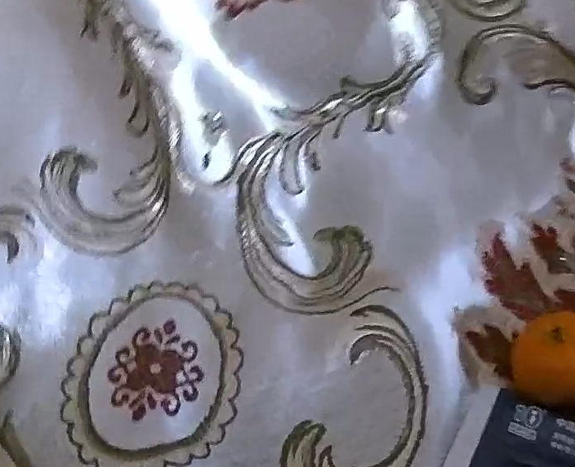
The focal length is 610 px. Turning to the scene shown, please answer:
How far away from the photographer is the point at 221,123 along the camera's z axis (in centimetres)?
26.0

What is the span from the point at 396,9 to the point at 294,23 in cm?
4.9

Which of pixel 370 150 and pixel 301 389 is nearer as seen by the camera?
pixel 301 389

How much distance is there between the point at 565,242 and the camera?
249mm

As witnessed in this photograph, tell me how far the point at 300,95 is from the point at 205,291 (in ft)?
0.352

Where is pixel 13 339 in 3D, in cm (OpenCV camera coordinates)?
(-10.0, 3.2, 20.1)

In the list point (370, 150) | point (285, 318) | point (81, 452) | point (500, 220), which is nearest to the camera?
point (81, 452)

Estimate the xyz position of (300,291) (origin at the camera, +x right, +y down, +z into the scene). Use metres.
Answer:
(0.005, 0.023, 0.235)

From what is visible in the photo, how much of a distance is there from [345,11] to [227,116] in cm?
7.7

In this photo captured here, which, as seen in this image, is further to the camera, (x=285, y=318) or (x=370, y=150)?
(x=370, y=150)

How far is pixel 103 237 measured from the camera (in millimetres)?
241

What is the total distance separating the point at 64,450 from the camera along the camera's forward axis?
0.176 m

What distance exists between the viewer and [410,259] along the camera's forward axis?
0.783 ft

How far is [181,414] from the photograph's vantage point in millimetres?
194

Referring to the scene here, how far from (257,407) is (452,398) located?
0.226 feet

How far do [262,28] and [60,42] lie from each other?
9.8 centimetres

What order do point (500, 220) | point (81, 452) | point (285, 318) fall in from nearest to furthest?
point (81, 452)
point (285, 318)
point (500, 220)

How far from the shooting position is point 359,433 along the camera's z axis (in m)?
0.194

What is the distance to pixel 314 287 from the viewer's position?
23.5cm

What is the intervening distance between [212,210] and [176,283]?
32 mm

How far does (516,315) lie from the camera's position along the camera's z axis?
9.09 inches

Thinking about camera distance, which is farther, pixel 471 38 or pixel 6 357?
pixel 471 38

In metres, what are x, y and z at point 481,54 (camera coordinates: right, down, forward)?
(0.085, -0.088, 0.267)
